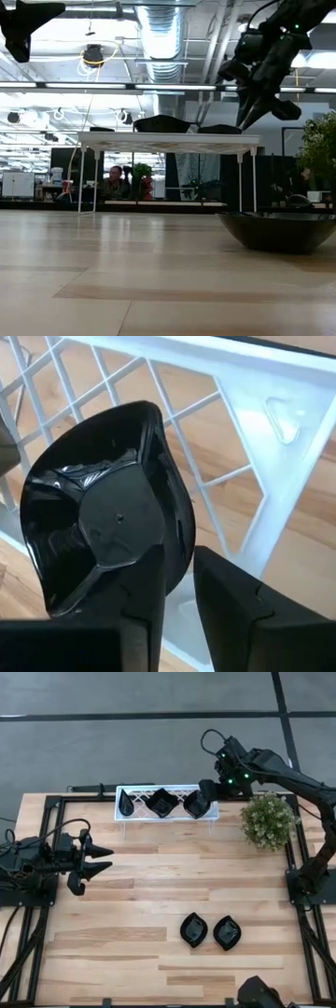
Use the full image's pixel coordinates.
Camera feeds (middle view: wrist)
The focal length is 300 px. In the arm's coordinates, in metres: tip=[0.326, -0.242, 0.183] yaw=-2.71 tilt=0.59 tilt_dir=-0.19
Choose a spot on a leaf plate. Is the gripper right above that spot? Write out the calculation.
Leaf plate: pixel (108, 526)
Going straight down, the gripper lands at: (190, 552)
Offset right in the picture ≈ -0.038 m
Offset up in the picture ≈ 0.008 m
Picture right, in the arm's axes = (cos(yaw), sin(yaw)) = (cos(-2.71), sin(-2.71)) = (-0.908, -0.418)
Picture up, in the arm's axes = (-sin(yaw), cos(yaw)) = (0.418, -0.908)
Move = offset right × picture right + offset up × picture up = -0.038 × (-0.908, -0.418) + 0.008 × (0.418, -0.908) = (0.038, 0.009) m
Target = tip + move = (0.326, -0.242) + (0.038, 0.009) = (0.364, -0.233) m
Distance to move = √(0.038² + 0.009²) = 0.039 m
Lined up (within 0.02 m)? 0.039 ≥ 0.02, so no
